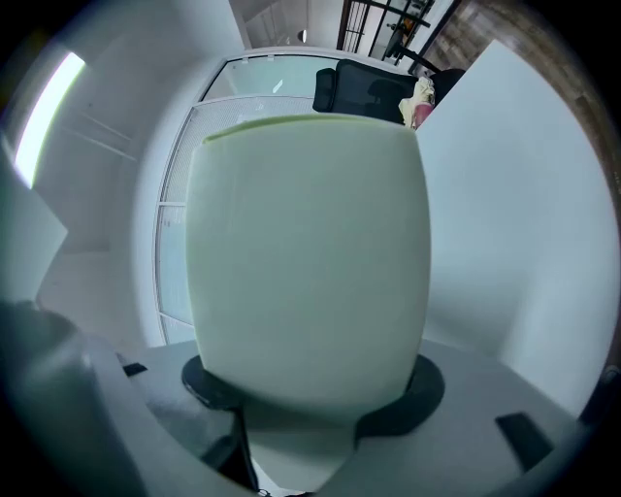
How far is the surface at (255, 117) from me, looking through this camera?
Answer:
92.2 cm
Distance of the surface at (178, 215) from the lens?
Answer:
95.7 cm
Work out how far the surface at (255, 117) is from the surface at (182, 179).
Answer:
79.8 cm
